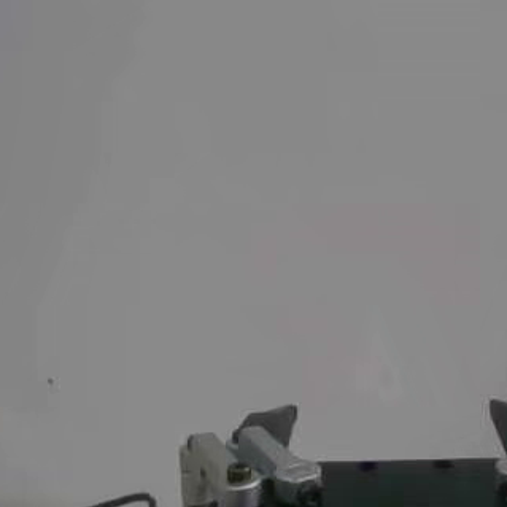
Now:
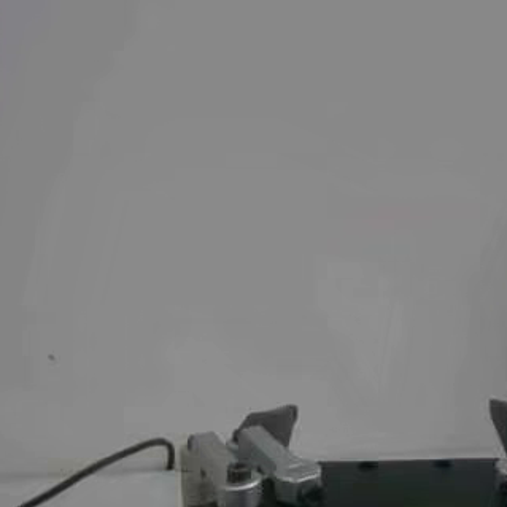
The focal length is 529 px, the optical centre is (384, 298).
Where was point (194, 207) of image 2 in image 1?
[238, 259]
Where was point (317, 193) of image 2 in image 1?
[364, 269]
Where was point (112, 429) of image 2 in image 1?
[95, 472]
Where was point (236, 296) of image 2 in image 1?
[258, 358]
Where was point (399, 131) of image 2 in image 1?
[459, 224]
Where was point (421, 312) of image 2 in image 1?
[446, 412]
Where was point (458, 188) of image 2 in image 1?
out of view
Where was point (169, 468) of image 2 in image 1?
out of view
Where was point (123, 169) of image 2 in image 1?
[175, 208]
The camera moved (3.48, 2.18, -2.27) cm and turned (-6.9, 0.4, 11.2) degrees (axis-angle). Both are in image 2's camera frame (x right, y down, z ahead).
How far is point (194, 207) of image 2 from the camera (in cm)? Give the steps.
Match in image 1: (238, 259)
Lens distortion: small
Corrected for the turn = (238, 259) rotated by (6.9, -0.4, -11.2) degrees = (221, 225)
Shift in x = 221 - 194 = 27 px
Pixels from centre = 221 - 384 = -163 px
Depth = (focal length * move right - pixels from centre * move ahead) / shift = (529 * 3.48 - (-163) * (-2.27)) / 27 = (1840.92 - 370.01) / 27 = 1470.91 / 27 = 54.5 cm
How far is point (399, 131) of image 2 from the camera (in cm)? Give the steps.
Match in image 1: (459, 224)
Lens distortion: small
Corrected for the turn = (459, 224) rotated by (6.9, -0.4, -11.2) degrees = (435, 145)
Shift in x = 435 - 399 = 36 px
Pixels from centre = 435 - 384 = 51 px
Depth = (focal length * move right - pixels from centre * move ahead) / shift = (529 * 3.48 - 51 * (-2.27)) / 36 = (1840.92 - (-115.77)) / 36 = 1956.69 / 36 = 54.4 cm
